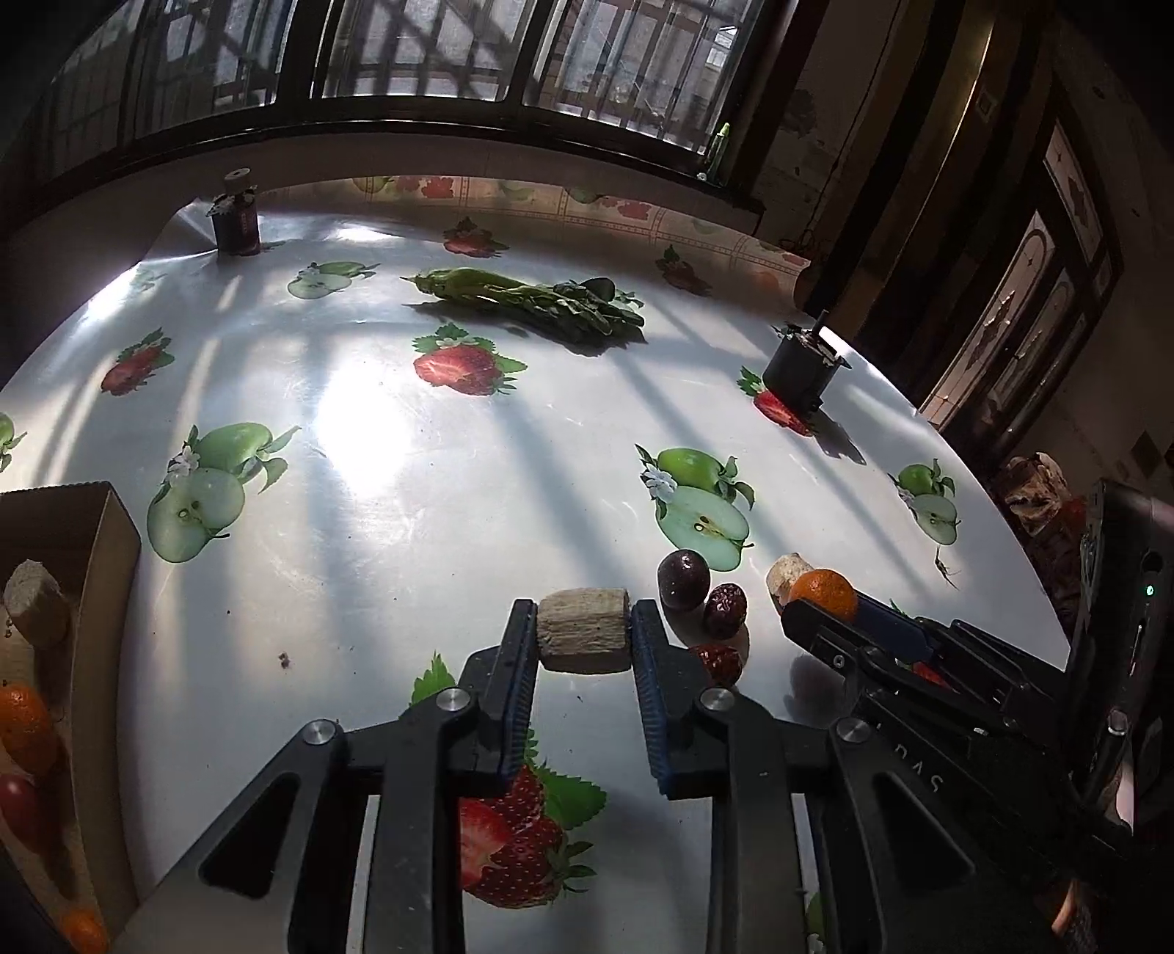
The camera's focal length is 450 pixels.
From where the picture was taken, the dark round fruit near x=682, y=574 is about 186 mm away.
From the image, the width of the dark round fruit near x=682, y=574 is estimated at 23 mm.
